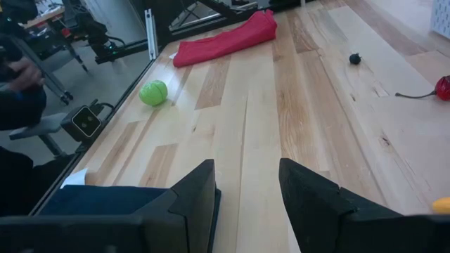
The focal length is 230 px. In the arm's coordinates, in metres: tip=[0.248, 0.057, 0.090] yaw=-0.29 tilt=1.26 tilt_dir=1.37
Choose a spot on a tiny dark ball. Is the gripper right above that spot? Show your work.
Tiny dark ball: pixel (355, 58)
Spot straight below the gripper: below the image
Gap right in the image ≈ 0.158 m
Gap up in the image ≈ 0.244 m
Image right, in the arm's axes = (cos(yaw), sin(yaw)) = (cos(-0.29), sin(-0.29)) = (0.958, -0.286)
Image up, in the arm's axes = (-sin(yaw), cos(yaw)) = (0.286, 0.958)
Move = gap right * image right + gap up * image up = 0.158 * (0.958, -0.286) + 0.244 * (0.286, 0.958) = (0.221, 0.189) m
Target = tip + move = (0.248, 0.057) + (0.221, 0.189) = (0.469, 0.246) m
Distance to move = sqrt(0.221^2 + 0.189^2) = 0.291 m
Lined up (within 0.02 m)? 0.291 >= 0.02, so no
